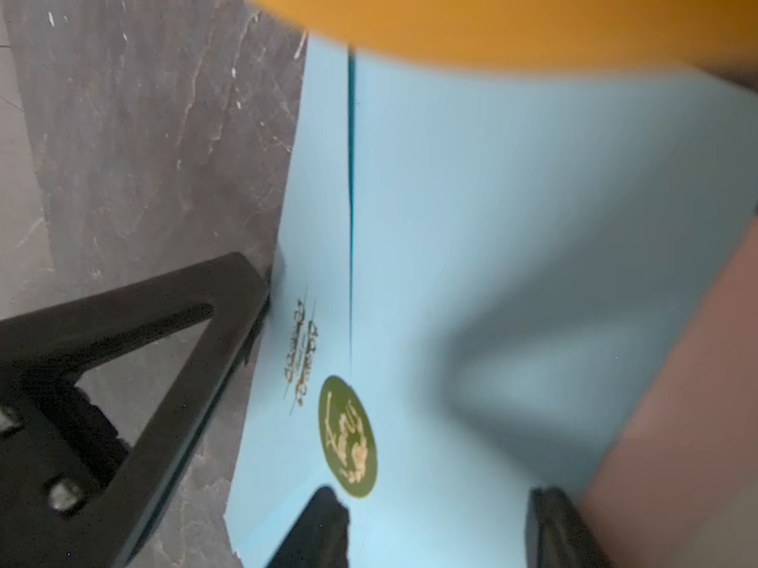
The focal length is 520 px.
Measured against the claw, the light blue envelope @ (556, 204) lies right.
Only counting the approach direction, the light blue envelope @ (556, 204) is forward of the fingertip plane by 0.020 m.
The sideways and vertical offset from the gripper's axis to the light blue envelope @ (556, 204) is 0.019 m to the right and 0.048 m up.
